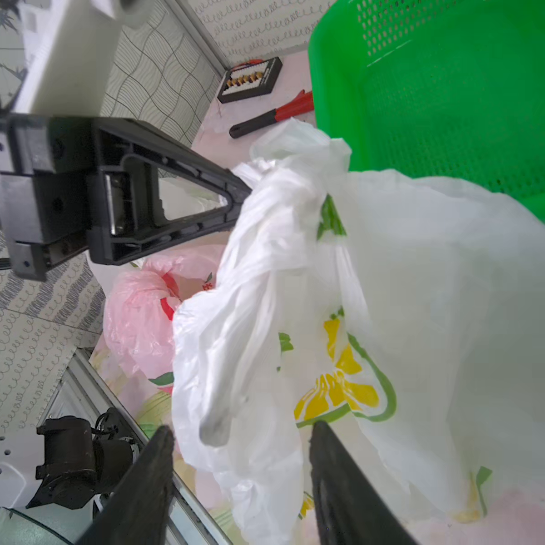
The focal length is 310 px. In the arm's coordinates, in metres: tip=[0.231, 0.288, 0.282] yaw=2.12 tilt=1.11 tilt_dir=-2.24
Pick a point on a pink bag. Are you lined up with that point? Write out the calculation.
Pink bag: pixel (137, 313)
Spot straight below the gripper: (400, 457)
Gap right in the picture ~ -0.174 m
Gap up in the picture ~ 0.109 m
Picture right, in the arm's axes = (cos(yaw), sin(yaw)) = (cos(2.12), sin(2.12)) = (-0.522, 0.853)
Picture up, in the arm's axes = (-sin(yaw), cos(yaw)) = (-0.853, -0.522)
Move = gap right * picture right + gap up * picture up = -0.174 * (-0.522, 0.853) + 0.109 * (-0.853, -0.522) = (-0.002, -0.205) m
New position = tip + move = (0.231, 0.288) + (-0.002, -0.205) = (0.229, 0.083) m
Length of the move = sqrt((-0.002)**2 + (-0.205)**2) = 0.205 m
Lined up (within 0.02 m)? 0.205 >= 0.02, so no
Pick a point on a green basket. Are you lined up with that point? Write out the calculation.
Green basket: pixel (521, 97)
Spot straight below the gripper: (400, 457)
Gap right in the picture ~ 0.200 m
Gap up in the picture ~ 0.312 m
Picture right, in the arm's axes = (cos(yaw), sin(yaw)) = (cos(2.12), sin(2.12)) = (-0.522, 0.853)
Picture up, in the arm's axes = (-sin(yaw), cos(yaw)) = (-0.853, -0.522)
Move = gap right * picture right + gap up * picture up = 0.200 * (-0.522, 0.853) + 0.312 * (-0.853, -0.522) = (-0.371, 0.008) m
New position = tip + move = (0.231, 0.288) + (-0.371, 0.008) = (-0.140, 0.296) m
Length of the move = sqrt((-0.371)**2 + 0.008**2) = 0.371 m
Lined up (within 0.02 m)? 0.371 >= 0.02, so no
